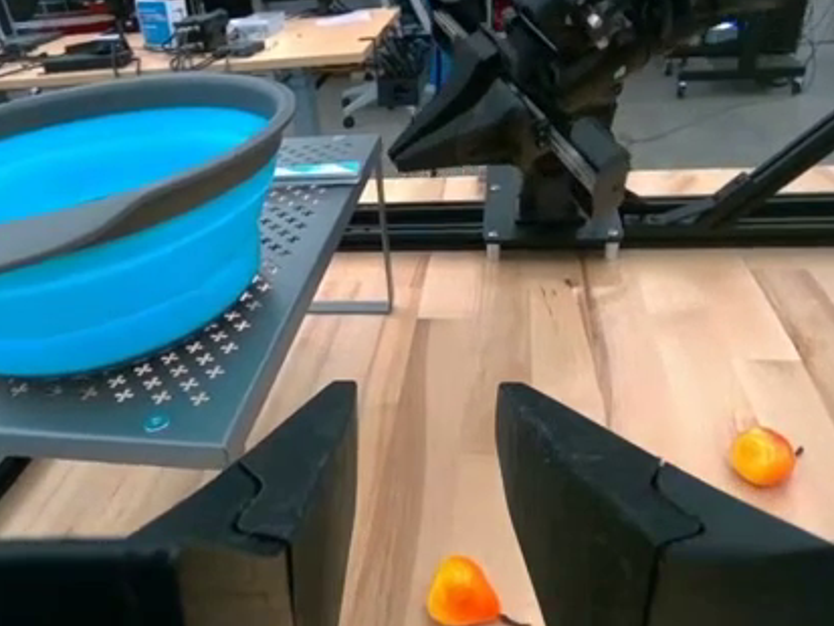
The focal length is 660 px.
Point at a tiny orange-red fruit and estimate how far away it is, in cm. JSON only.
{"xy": [762, 457], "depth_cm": 36.1}
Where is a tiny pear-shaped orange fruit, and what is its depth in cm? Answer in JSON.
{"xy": [461, 598], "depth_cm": 31.0}
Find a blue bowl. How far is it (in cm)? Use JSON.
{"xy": [49, 174], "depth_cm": 34.7}
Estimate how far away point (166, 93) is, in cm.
35.1
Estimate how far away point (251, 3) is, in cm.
384.4
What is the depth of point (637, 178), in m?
0.728
